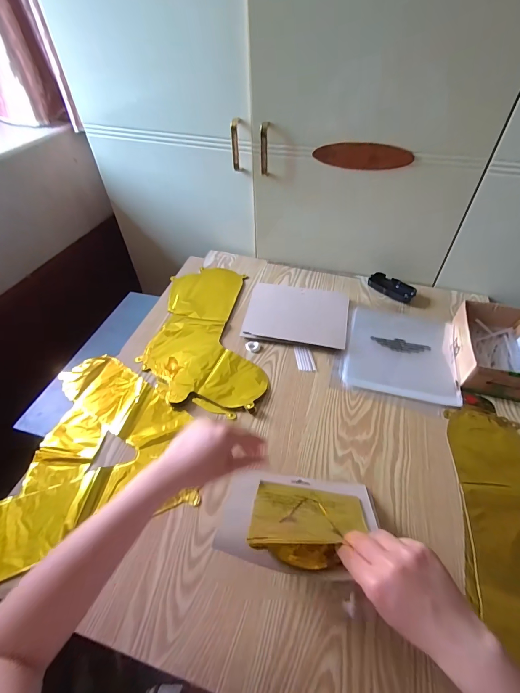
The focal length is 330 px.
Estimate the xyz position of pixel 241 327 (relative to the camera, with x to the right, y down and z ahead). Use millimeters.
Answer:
(-40, -42, 720)

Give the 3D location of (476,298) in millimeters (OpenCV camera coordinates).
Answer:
(525, -115, 794)

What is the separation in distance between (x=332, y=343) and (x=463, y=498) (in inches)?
13.47

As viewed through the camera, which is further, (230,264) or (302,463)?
(230,264)

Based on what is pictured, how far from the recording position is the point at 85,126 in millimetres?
857

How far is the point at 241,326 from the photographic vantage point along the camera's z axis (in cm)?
72.5

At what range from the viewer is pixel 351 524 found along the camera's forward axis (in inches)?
16.28

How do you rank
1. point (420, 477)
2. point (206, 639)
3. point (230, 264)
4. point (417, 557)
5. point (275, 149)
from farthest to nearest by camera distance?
point (230, 264) > point (275, 149) > point (420, 477) > point (206, 639) > point (417, 557)

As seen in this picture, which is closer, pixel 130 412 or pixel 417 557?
pixel 417 557

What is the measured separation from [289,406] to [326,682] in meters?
0.352

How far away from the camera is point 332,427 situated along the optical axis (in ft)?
1.853

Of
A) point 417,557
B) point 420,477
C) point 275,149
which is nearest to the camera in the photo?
point 417,557

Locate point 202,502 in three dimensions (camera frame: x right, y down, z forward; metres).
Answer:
(-0.085, 0.231, 0.484)

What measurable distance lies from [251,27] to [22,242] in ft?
2.821

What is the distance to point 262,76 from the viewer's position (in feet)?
2.127

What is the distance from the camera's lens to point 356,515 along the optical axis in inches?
16.90

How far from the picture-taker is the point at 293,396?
2.004 ft

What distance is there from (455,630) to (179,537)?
0.334 m

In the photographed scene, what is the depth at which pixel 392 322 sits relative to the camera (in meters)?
0.744

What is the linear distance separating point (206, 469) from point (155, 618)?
0.219 metres

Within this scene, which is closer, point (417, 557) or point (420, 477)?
point (417, 557)

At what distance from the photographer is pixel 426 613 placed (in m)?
0.274

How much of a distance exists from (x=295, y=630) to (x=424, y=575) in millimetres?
199
